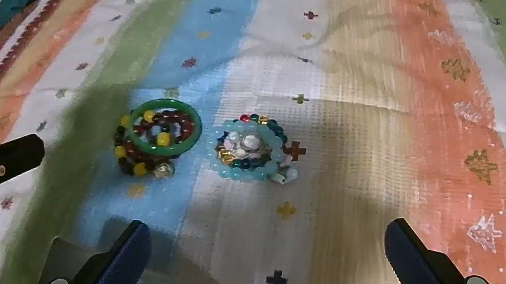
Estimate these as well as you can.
Measure the width of the blue beads from the image. In cm, please. Digits only. 8.3
Depth to the blue beads, please. In cm, please. Digits only. 26.5
